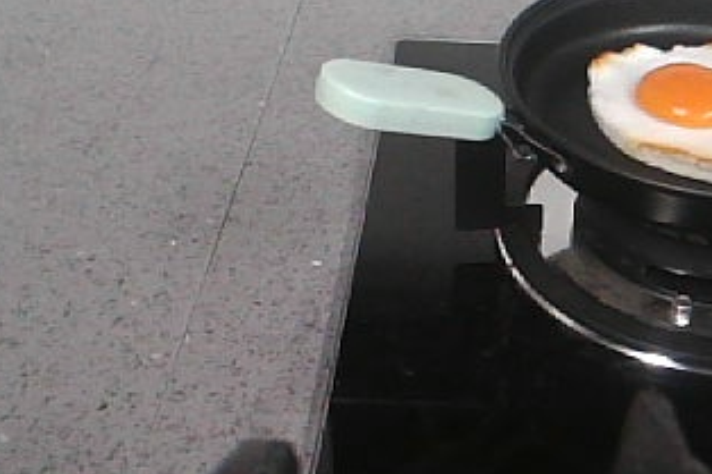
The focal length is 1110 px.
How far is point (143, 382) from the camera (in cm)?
40.9
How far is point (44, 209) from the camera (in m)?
0.490
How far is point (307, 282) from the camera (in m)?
0.456
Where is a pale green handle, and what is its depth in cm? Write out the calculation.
Position in the image: (363, 91)
Opposite edges: (316, 88), (505, 112)
Size in the image = √((505 − 316)² + (112 − 88)²) = 191 px
Physical size ≈ 6.2 cm
Distance from the camera = focal length × physical size ÷ size in the image = 1110 × 6.2 ÷ 191 = 36.0 cm
